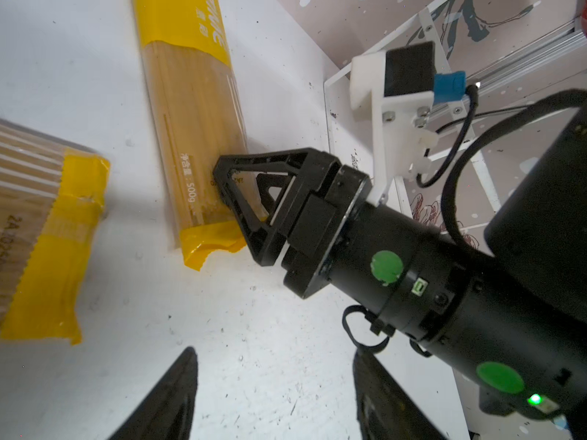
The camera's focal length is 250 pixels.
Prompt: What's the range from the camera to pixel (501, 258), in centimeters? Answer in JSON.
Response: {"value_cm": 10.7}

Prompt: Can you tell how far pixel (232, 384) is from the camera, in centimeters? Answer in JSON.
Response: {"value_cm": 16.9}

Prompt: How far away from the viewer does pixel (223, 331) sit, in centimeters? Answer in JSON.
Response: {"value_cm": 17.3}

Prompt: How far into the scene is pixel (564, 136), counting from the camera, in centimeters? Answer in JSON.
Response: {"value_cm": 9.3}

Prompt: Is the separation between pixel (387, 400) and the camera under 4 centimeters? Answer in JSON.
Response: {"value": false}

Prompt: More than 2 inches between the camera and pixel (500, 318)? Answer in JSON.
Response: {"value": true}

